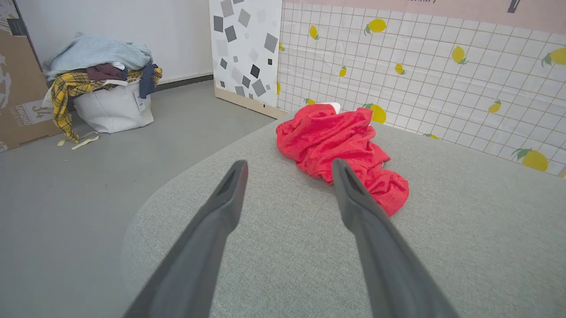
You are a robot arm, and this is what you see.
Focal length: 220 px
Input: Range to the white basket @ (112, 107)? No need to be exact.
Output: 1035mm.
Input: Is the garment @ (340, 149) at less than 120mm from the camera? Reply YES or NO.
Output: NO.
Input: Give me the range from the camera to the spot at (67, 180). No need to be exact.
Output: 813mm.
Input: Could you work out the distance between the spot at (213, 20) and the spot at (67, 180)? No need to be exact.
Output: 1087mm.
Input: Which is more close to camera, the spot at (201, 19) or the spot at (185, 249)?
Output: The spot at (185, 249).
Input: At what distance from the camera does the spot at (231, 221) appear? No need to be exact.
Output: 84mm.
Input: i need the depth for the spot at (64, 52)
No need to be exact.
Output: 966mm.
